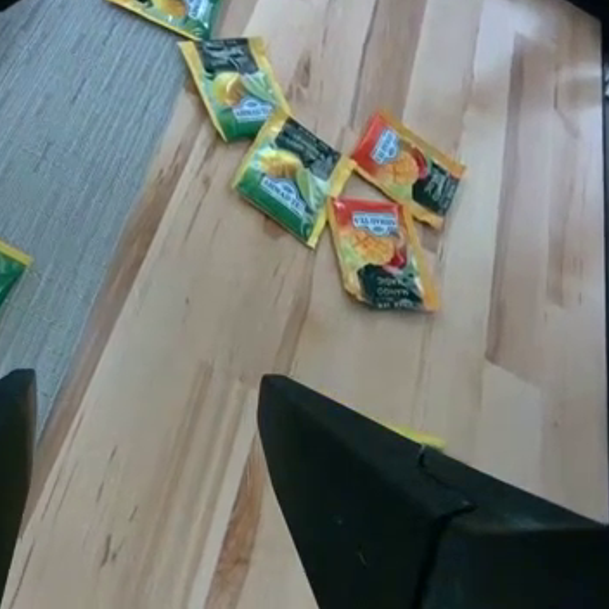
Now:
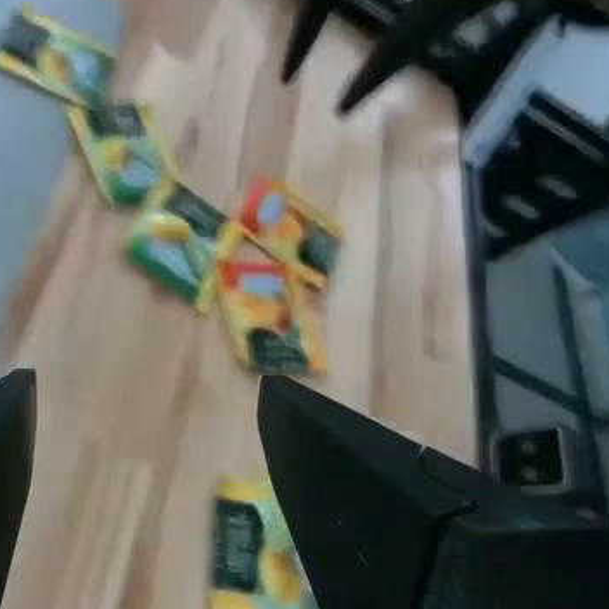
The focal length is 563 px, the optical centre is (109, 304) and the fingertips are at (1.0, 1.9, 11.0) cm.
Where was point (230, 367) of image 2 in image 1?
[342, 302]
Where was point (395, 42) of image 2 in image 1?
out of view
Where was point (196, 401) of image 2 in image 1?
[306, 333]
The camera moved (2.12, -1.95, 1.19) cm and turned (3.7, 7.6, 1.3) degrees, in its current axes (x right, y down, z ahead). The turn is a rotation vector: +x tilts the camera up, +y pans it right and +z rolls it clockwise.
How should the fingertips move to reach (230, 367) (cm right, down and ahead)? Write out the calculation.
In image 1: (342, 302)
Lens distortion: small
Without the rotation = (342, 302) rotated by (-3.7, -7.6, -1.3) degrees = (259, 333)
Shift in y = 333 − 367 = -34 px
Pixels from centre = 333 − 304 = 29 px
Depth = (focal length × move down − pixels from centre × move ahead) / shift = (563 × (-1.95) − 29 × 1.19) / (-34) = (-1097.85 − 34.51) / (-34) = -1132.36 / (-34) = 33.3 cm
Right of the camera = (x − centre x) × depth / focal length = (230 − 109) × 33.3 / 563 = 7.2 cm
Down from the camera = (y − centre y) × depth / focal length = (367 − 304) × 33.3 / 563 = 3.7 cm
From the fingertips = (right, down, depth) − fingertips = (7.2, 3.7, 33.3) − (1.0, 1.9, 11.0) = (6.2, 1.8, 22.3) cm
Between the fingers? no
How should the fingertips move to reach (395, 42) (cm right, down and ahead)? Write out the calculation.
In image 1: out of view, so can't triangulate
Estimated depth ≈ 22.4 cm
Right of the camera ≈ 11.5 cm
Down from the camera ≈ -10.6 cm
From the fingertips = (right, down, depth) − fingertips = (11.5, -10.6, 22.4) − (1.0, 1.9, 11.0) = (10.5, -12.5, 11.4) cm
Between the fingers? no
